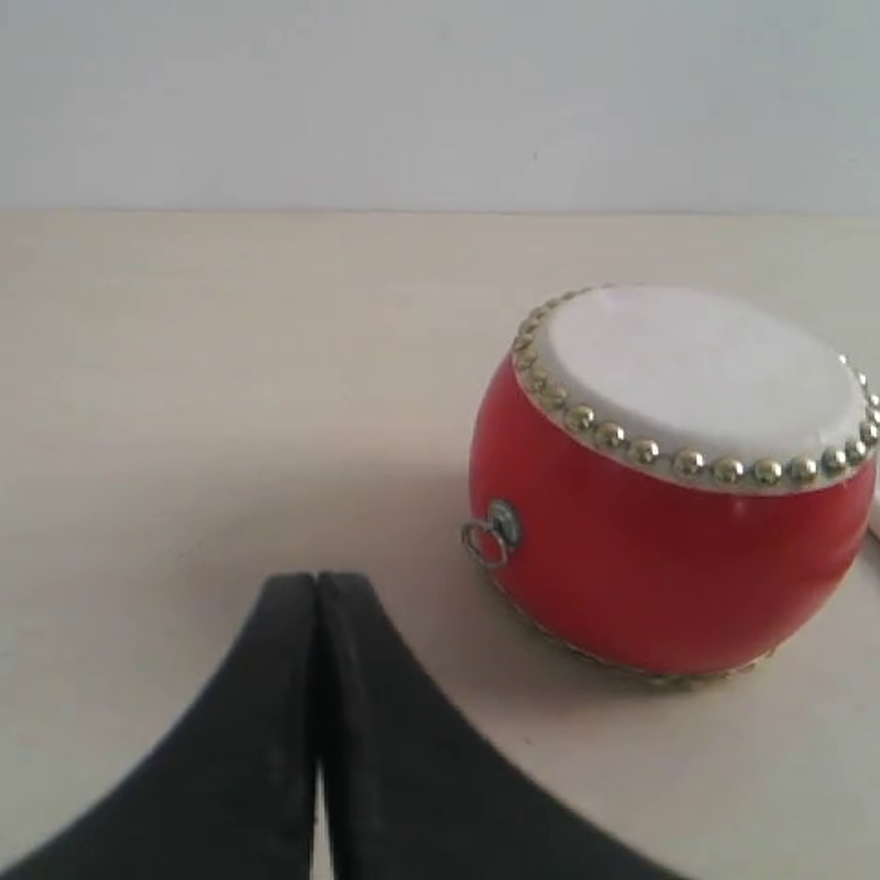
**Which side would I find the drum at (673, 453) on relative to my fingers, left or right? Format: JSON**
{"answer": "right"}

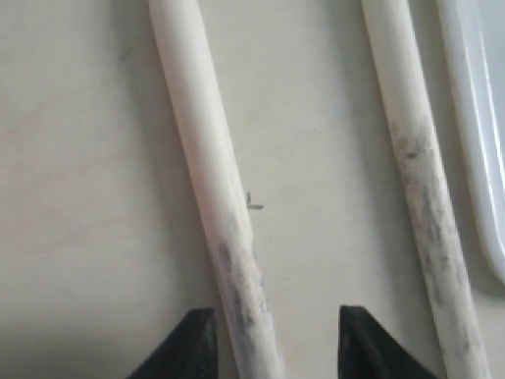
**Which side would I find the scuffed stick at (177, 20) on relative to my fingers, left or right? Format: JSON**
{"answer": "left"}

